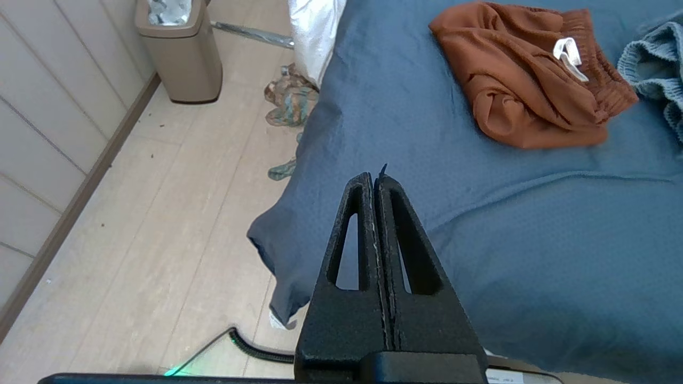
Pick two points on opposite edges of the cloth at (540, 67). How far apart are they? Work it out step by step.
True span: about 17.2 cm
Opposite edges: (470, 102), (595, 41)
Apparent span = sqrt((595 - 470)^2 + (102 - 41)^2) = 139 px
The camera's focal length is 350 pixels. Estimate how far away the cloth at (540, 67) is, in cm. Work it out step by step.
Depth = focal length * true span / apparent span = 350 * 17.2 / 139 = 43.3 cm
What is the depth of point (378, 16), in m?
0.48
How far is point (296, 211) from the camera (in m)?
0.41
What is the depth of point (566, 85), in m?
0.40
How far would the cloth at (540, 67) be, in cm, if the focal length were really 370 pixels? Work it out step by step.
Depth = focal length * true span / apparent span = 370 * 17.2 / 139 = 45.8 cm
